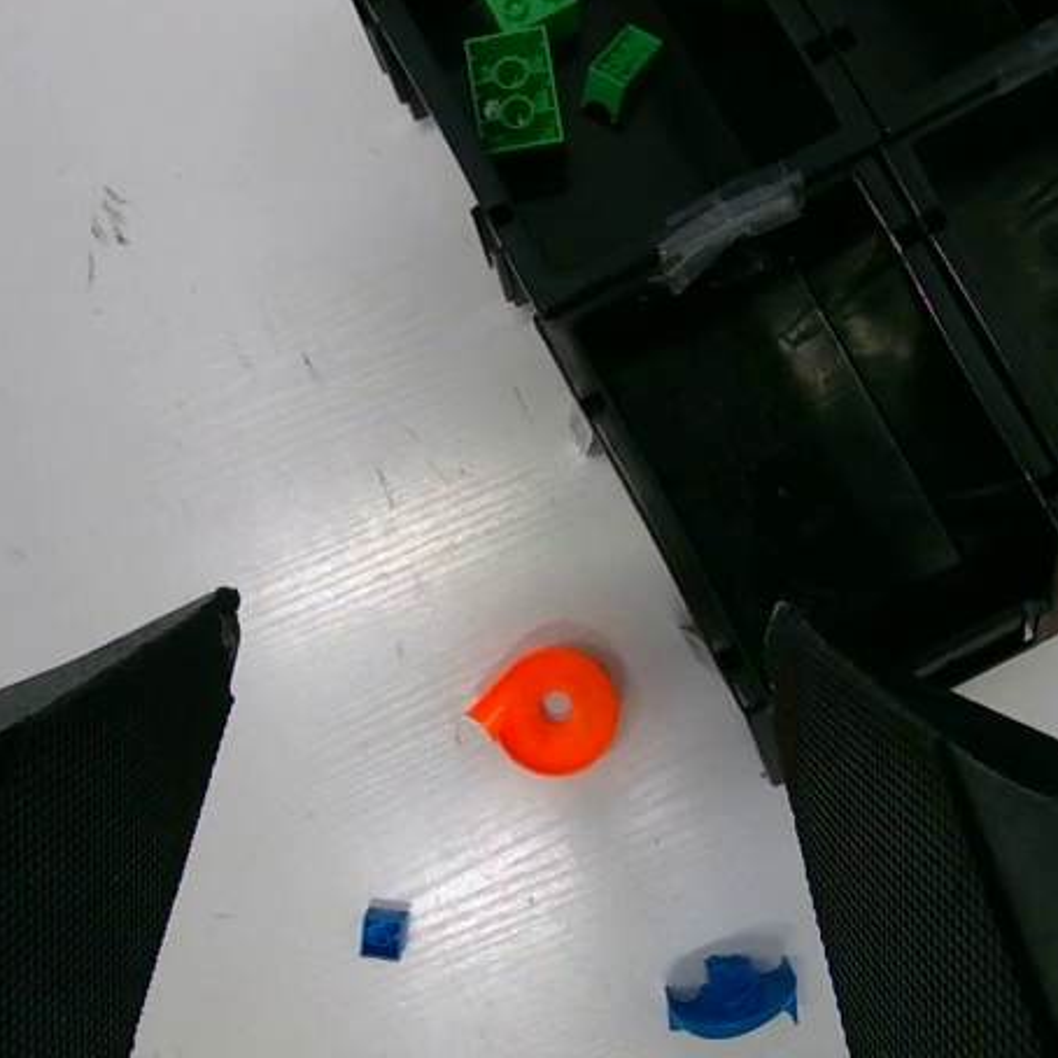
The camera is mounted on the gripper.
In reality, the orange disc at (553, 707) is 1.9 in wide.
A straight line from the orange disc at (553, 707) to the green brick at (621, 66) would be 9.8 in long.
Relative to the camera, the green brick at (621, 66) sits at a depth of 13.9 in.
